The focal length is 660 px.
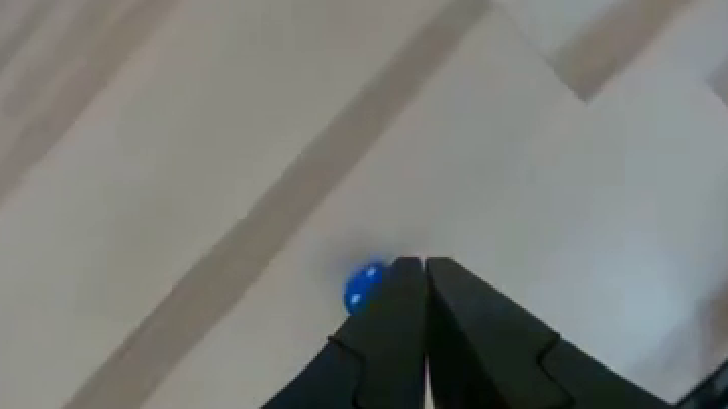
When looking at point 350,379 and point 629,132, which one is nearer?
point 350,379

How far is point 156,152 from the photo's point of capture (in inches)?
6.01

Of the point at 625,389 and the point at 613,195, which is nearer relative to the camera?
the point at 625,389

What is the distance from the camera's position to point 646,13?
15.3cm

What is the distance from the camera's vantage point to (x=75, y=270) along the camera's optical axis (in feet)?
0.53

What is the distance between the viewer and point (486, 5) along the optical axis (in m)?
0.15

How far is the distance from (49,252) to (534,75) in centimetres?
12.5

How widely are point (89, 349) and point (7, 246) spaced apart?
34 mm

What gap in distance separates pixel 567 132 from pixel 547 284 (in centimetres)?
4.4

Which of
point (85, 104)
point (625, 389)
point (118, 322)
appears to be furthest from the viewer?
point (118, 322)

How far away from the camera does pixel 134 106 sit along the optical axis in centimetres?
14.8

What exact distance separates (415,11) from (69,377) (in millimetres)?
128

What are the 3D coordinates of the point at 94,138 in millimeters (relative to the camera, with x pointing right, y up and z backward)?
(-62, 15, -150)

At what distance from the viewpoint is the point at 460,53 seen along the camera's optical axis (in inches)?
5.99

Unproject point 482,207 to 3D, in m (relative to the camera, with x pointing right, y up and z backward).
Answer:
(0.030, -0.001, -0.169)

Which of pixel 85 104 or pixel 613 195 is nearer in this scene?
pixel 85 104

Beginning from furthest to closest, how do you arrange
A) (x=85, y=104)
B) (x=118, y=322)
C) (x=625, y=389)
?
(x=118, y=322), (x=85, y=104), (x=625, y=389)

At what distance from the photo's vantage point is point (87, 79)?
0.473 feet

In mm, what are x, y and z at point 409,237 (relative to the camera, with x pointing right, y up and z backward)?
(12, -8, -170)

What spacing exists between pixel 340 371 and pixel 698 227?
147mm

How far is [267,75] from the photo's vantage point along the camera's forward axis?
0.15m

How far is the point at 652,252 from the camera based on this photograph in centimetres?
18.1

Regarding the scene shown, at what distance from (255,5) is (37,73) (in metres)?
0.05
